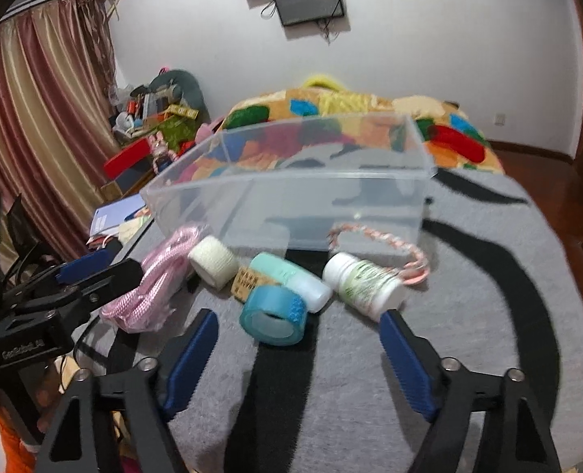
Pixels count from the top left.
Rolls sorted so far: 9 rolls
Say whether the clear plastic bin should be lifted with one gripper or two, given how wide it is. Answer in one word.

Two

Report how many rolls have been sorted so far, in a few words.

9 rolls

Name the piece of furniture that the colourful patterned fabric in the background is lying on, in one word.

Couch

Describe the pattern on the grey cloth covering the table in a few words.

Wide black stripes

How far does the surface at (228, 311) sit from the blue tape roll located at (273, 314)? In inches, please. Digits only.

2.4

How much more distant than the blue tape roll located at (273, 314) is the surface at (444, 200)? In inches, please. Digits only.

3.4

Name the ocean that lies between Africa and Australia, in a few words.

The Indian Ocean

